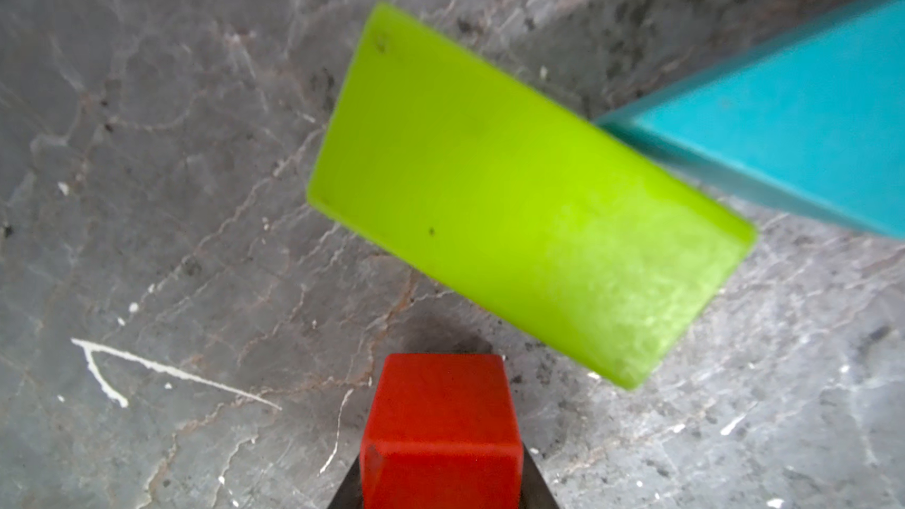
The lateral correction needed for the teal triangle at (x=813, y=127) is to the right.
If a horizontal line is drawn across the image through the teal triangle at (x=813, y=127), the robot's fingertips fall below it.
